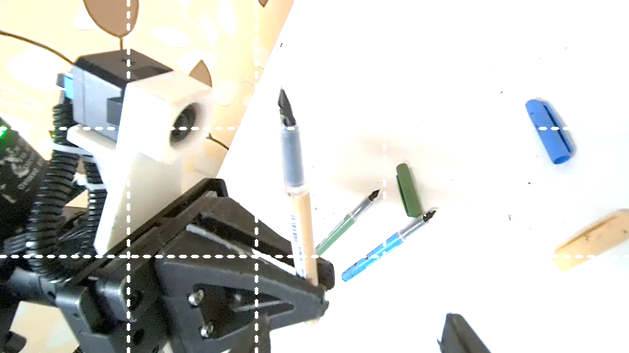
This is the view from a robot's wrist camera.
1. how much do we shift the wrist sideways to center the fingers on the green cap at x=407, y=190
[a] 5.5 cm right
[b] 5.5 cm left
[a]
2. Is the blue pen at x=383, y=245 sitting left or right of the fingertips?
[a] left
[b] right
[b]
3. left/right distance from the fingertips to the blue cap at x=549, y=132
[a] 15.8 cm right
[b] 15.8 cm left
[a]
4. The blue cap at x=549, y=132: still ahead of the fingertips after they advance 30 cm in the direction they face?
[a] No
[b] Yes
[a]
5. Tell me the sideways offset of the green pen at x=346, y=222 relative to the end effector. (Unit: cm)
0.8 cm left
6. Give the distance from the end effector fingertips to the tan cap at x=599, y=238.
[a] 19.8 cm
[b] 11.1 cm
[a]
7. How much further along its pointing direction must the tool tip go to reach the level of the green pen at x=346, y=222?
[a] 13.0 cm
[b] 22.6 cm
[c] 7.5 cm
[b]
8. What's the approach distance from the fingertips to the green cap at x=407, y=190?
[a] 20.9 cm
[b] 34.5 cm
[a]
